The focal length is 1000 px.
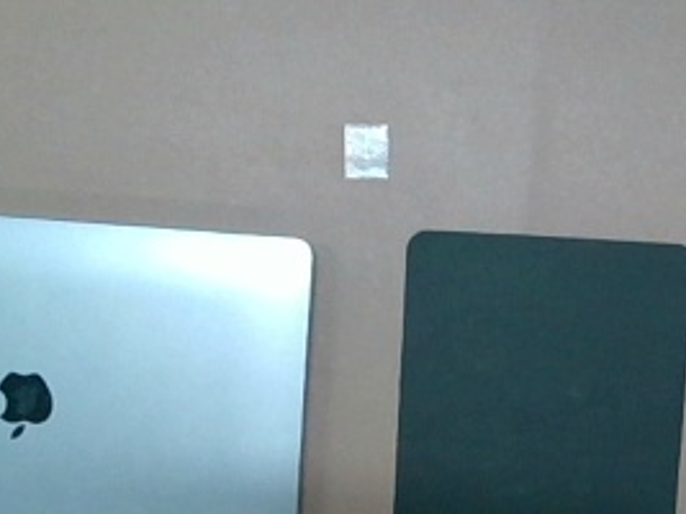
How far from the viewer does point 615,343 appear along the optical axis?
1.824 ft

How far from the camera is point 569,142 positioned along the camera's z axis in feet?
1.841

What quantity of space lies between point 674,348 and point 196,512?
288 millimetres

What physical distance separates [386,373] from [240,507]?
11.2 cm

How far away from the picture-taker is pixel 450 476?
0.560 metres

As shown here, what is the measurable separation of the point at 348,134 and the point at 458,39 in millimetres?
80

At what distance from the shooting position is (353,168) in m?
0.567

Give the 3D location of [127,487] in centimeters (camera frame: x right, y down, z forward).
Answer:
(-12.1, 13.0, 56.2)

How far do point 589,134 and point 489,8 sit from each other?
8.9 cm

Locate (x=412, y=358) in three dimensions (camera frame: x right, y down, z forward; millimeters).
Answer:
(40, 58, 563)

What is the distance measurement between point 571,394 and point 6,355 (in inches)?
12.52

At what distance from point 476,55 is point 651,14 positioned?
10.0 centimetres

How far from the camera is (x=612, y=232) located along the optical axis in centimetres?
55.9

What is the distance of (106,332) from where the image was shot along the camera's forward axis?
564mm

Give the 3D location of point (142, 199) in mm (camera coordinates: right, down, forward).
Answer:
(-111, -30, 574)

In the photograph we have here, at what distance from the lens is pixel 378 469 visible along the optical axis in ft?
1.845

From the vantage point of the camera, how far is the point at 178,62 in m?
0.575

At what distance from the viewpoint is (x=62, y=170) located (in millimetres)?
577
